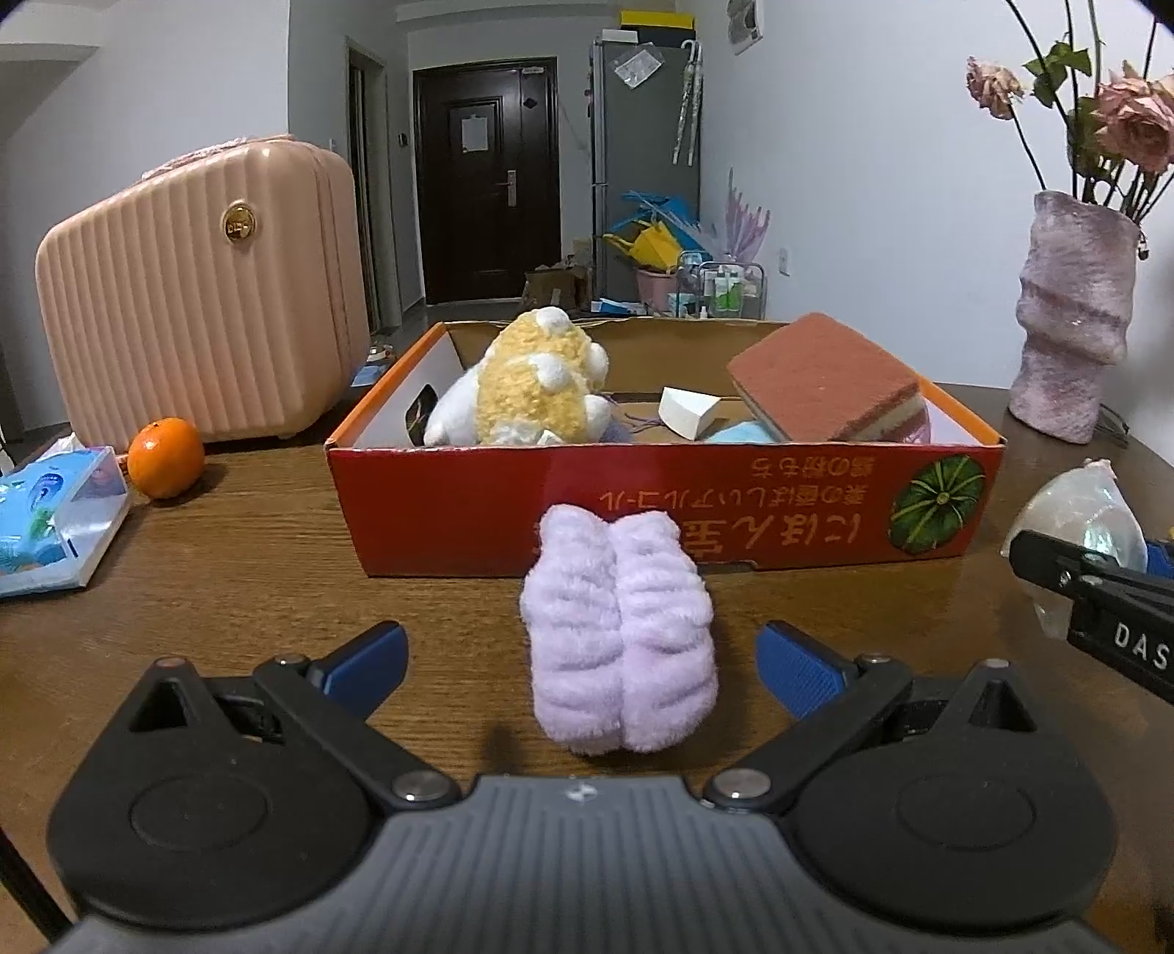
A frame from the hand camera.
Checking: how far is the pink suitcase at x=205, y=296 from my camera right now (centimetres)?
31.9
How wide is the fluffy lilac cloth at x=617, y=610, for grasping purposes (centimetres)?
5.5
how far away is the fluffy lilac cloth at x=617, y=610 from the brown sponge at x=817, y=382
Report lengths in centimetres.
17.0
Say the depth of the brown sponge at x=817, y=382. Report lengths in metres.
0.259
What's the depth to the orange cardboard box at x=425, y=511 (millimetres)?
236
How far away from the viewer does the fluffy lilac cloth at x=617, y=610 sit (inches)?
6.5
